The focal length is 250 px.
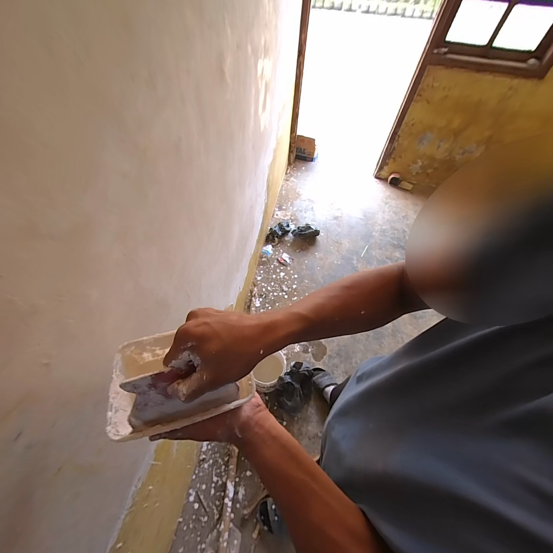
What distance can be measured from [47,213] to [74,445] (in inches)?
12.74

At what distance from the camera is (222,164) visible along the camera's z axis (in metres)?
0.73

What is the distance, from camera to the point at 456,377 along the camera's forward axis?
23.6 cm

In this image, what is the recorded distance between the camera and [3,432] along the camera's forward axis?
25.4 centimetres

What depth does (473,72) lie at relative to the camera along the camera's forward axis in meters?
1.57

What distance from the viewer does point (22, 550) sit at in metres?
0.31

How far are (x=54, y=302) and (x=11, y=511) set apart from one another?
23.8 centimetres

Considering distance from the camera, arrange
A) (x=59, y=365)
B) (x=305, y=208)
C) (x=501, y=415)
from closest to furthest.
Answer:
(x=501, y=415) → (x=59, y=365) → (x=305, y=208)

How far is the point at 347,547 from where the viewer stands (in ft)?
0.83

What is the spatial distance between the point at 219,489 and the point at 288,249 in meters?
1.32

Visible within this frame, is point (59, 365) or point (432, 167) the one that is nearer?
point (59, 365)

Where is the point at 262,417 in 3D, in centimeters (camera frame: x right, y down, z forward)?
(-1.9, 19.3, 34.2)

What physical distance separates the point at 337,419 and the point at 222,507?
0.93 metres

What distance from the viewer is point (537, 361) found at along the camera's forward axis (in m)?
0.18

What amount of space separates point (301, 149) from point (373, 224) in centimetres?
92.7

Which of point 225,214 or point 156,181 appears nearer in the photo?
point 156,181

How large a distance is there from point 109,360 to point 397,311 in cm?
44.0

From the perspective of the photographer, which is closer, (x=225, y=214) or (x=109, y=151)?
(x=109, y=151)

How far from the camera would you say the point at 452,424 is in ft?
0.72

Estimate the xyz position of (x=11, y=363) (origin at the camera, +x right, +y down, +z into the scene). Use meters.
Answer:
(-0.263, 0.087, 0.247)

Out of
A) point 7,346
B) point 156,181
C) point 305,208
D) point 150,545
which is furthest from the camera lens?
point 305,208

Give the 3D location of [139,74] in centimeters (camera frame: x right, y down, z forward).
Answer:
(-19.0, -27.8, 34.4)

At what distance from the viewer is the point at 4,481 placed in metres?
0.27
